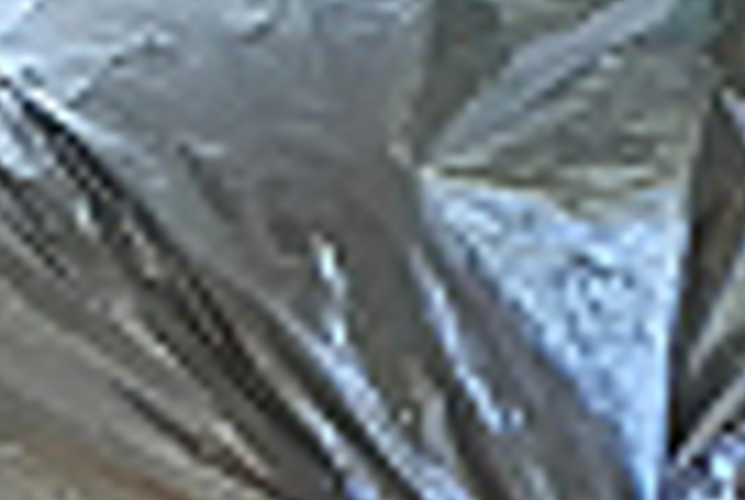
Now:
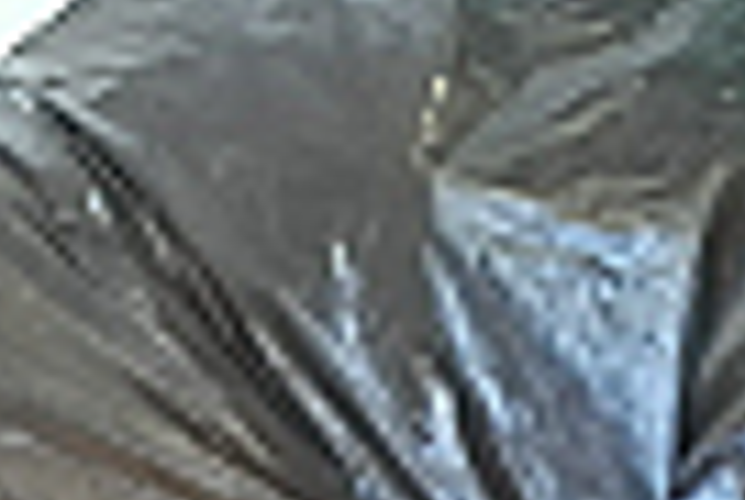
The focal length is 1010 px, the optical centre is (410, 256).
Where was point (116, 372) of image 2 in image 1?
[106, 383]
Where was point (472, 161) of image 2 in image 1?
[457, 153]
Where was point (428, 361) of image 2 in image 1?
[417, 362]
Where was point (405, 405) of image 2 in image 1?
[394, 407]
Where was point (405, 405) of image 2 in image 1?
[394, 407]
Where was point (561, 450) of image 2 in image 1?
[551, 450]
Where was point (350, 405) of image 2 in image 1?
[339, 409]
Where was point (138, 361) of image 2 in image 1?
[129, 371]
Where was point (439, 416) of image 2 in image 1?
[428, 418]
